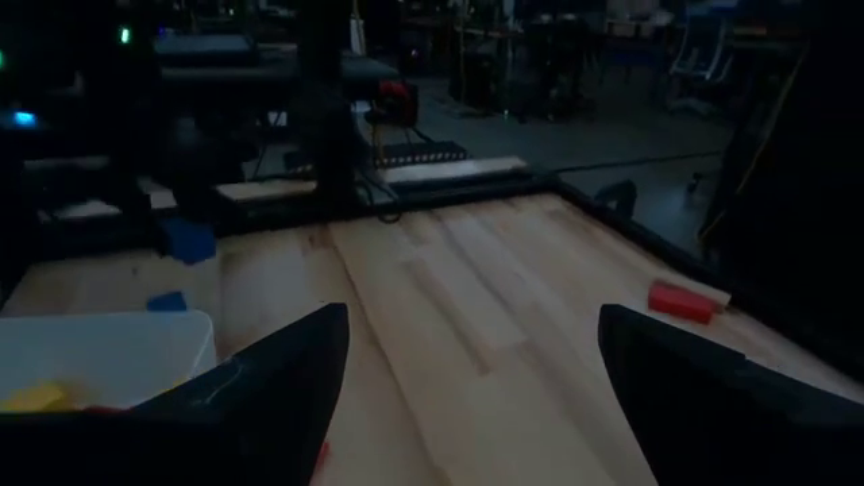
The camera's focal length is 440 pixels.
> To give the blue block seen at x=193, y=240 more sideways clearance from the red block seen at x=672, y=301, which way should the blue block seen at x=193, y=240 be slid in the image, left or right?
[1] left
[2] right
1
> Turn this photo upside down. Is the blue block seen at x=193, y=240 then to the right or left of the gripper?
[1] right
[2] left
1
> Which side should I shove the red block seen at x=672, y=301 from, right or left, so it slides out of the frame across the more distant side edge?
[1] right
[2] left
1
